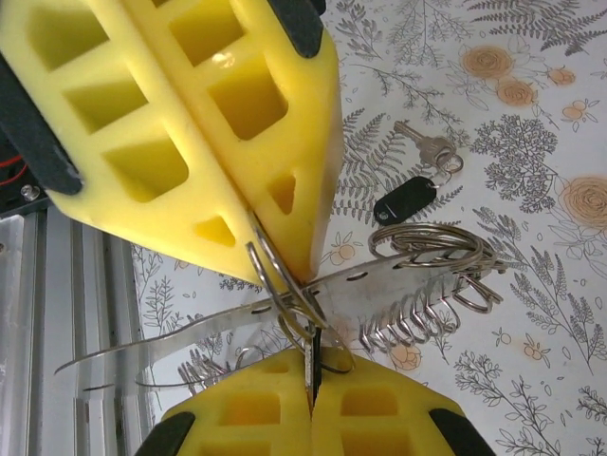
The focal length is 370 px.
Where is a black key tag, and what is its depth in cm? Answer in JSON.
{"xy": [415, 194], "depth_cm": 25.5}
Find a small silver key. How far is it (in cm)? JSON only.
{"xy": [437, 149], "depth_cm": 27.5}
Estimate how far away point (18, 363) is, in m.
0.243
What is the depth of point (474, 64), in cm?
31.2
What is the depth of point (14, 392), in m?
0.234
